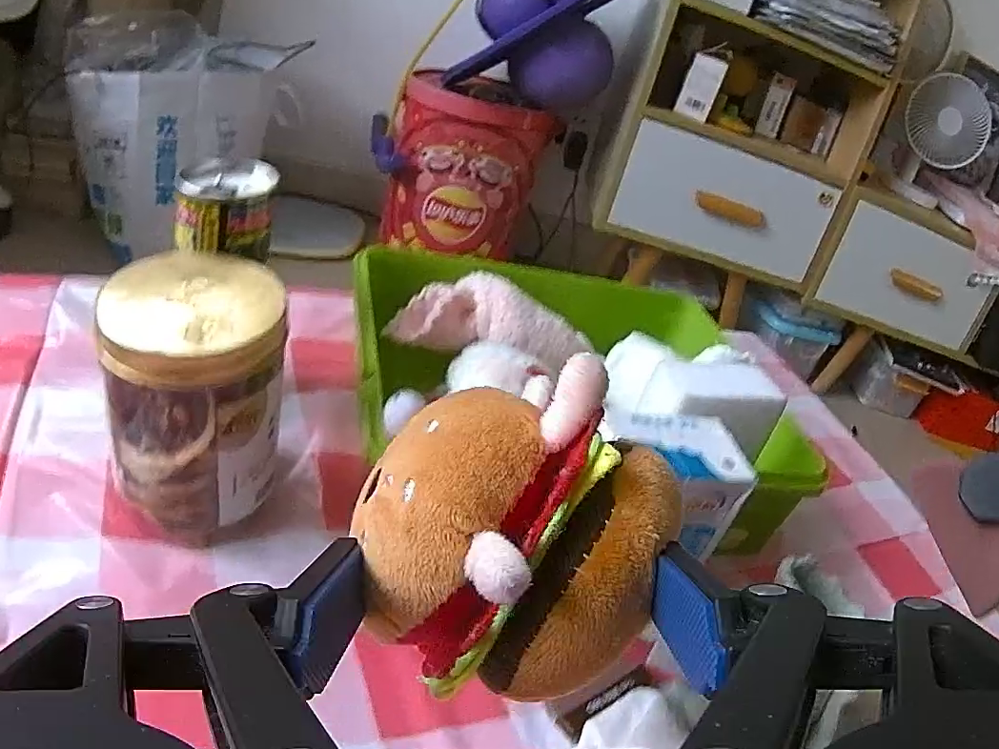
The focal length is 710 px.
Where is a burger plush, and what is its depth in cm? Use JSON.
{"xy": [512, 534], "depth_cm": 13.7}
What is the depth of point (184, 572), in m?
0.288
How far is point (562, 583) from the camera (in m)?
0.137
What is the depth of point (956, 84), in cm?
104.8
